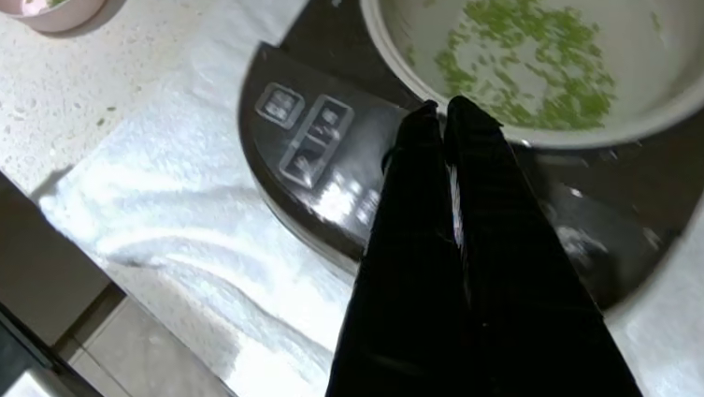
Does pixel (690, 58) lie farther from the camera than pixel (3, 252)?
=> no
Can you tell how far pixel (28, 113) is from the camera? Answer in centimetres.
=> 60.0
Of pixel (158, 86) and pixel (641, 21), which has the smaller depth?
=> pixel (641, 21)
what depth is pixel (700, 3) at
Answer in centimetres.
=> 36.3
